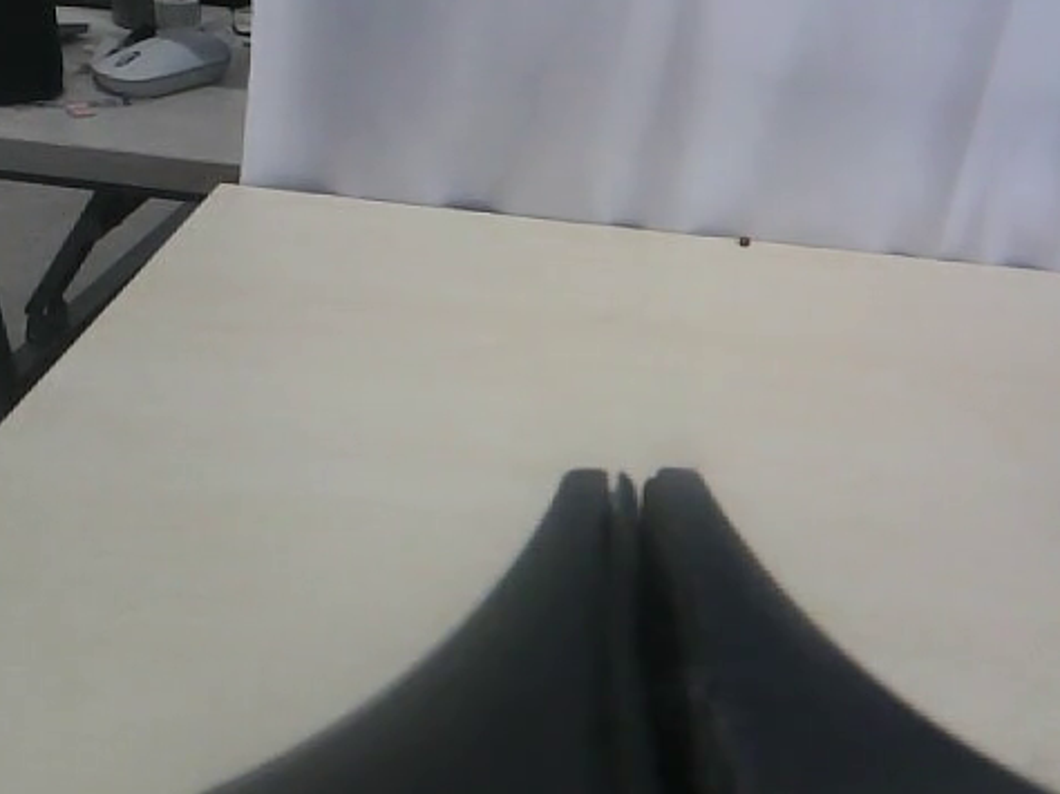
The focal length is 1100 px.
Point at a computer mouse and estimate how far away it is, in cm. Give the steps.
Location: (182, 59)
Endpoints: (97, 82), (229, 46)
Size in the image = sqrt((229 - 97)^2 + (82 - 46)^2) = 137 px
Real size: about 10.9 cm
Depth = focal length * real size / size in the image = 1100 * 10.9 / 137 = 87.5 cm
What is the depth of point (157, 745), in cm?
32.7
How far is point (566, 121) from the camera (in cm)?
64.7
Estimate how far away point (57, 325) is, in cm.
96.8
